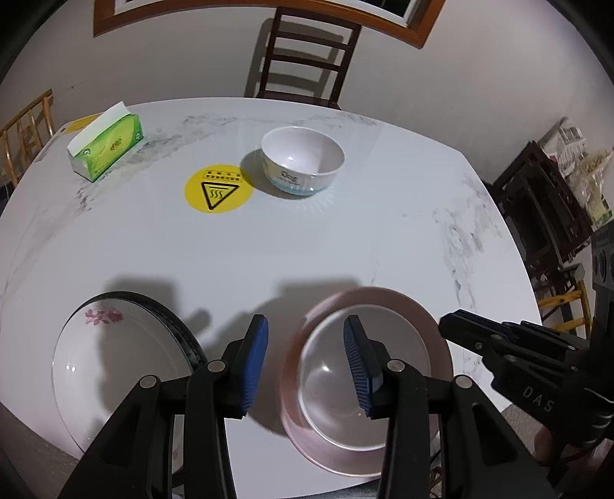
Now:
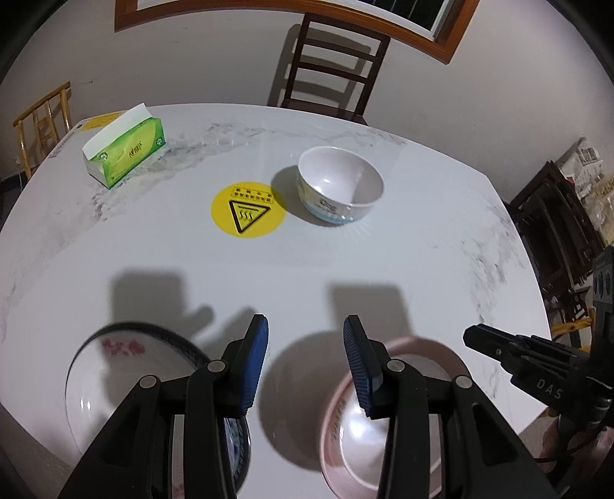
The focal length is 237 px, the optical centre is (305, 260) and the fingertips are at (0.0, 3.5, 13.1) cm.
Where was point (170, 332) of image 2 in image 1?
[145, 298]
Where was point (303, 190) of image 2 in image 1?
[267, 166]
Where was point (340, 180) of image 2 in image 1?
[304, 156]
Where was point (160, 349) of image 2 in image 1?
[137, 314]
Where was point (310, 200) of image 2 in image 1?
[273, 174]
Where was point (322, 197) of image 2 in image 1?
[283, 169]
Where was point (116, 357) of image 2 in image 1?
[98, 326]
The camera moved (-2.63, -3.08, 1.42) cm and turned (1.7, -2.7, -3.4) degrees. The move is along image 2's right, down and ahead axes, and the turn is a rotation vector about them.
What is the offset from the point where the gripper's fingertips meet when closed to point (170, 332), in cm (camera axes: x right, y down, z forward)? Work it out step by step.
In image 1: (145, 298)
Lens distortion: too large to triangulate
Estimated depth ≈ 17.5 cm
Right of the camera ≈ -11.8 cm
Down from the camera ≈ 6.3 cm
Offset = (right, down, depth) − fingertips = (-11.8, 6.3, 17.5) − (0.0, 3.5, 13.1) = (-11.8, 2.8, 4.4) cm
Between the fingers? no
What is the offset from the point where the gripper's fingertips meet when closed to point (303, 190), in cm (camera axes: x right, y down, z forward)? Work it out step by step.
In image 1: (267, 166)
Lens distortion: too large to triangulate
Estimated depth ≈ 26.9 cm
Right of the camera ≈ -0.2 cm
Down from the camera ≈ -8.3 cm
Offset = (right, down, depth) − fingertips = (-0.2, -8.3, 26.9) − (0.0, 3.5, 13.1) = (-0.2, -11.8, 13.8) cm
Between the fingers? no
